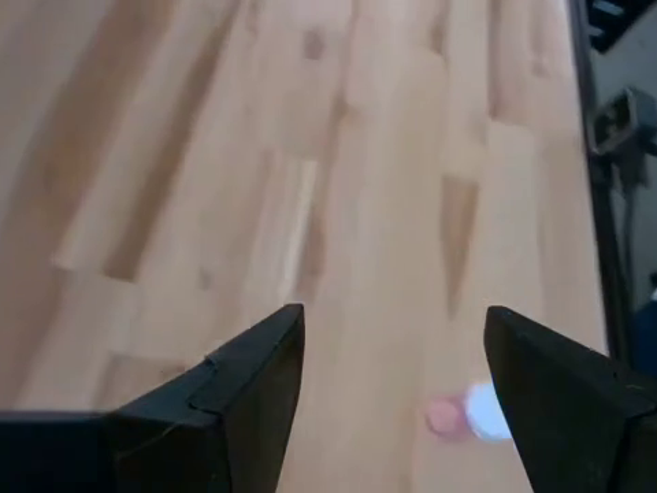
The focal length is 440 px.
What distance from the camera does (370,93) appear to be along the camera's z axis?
35.6 centimetres

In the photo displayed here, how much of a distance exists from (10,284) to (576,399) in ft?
0.928

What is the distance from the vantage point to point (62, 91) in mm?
305

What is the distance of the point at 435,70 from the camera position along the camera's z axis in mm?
382

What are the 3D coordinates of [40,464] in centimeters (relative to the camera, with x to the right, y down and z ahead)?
(-2.3, 1.7, 3.7)

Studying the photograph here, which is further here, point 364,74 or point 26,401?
point 364,74

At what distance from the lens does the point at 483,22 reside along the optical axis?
0.420 meters

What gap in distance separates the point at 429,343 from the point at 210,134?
20.5 centimetres

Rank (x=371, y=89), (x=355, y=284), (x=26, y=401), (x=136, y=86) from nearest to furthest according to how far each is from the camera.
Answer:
(x=26, y=401) → (x=355, y=284) → (x=136, y=86) → (x=371, y=89)

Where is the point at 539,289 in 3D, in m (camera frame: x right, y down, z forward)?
(0.157, 0.032, 0.316)

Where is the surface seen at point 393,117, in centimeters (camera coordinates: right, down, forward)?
(5.2, -10.3, 35.1)

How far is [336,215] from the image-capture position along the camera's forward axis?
1.009 ft

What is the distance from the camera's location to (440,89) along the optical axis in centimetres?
37.3

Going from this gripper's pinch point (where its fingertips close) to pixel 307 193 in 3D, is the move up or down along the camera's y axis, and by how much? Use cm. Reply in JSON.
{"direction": "up", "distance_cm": 5.6}

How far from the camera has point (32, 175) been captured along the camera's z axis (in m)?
0.279

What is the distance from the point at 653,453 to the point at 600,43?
85.8 centimetres

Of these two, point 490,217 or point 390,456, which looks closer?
point 390,456

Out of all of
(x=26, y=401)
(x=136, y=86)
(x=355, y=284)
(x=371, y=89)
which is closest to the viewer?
(x=26, y=401)

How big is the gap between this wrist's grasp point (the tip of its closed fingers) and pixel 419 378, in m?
0.182

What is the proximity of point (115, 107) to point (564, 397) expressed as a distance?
321mm

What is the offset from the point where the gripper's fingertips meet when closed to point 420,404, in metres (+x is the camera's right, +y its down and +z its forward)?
(0.038, 0.077, 0.160)

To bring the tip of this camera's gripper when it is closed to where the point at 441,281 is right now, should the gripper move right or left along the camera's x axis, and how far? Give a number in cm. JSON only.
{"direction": "right", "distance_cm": 6.0}

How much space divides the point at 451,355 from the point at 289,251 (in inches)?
4.93

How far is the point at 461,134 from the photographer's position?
35.9cm

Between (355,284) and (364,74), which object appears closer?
(355,284)

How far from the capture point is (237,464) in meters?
0.063

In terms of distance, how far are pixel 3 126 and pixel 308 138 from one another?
190mm
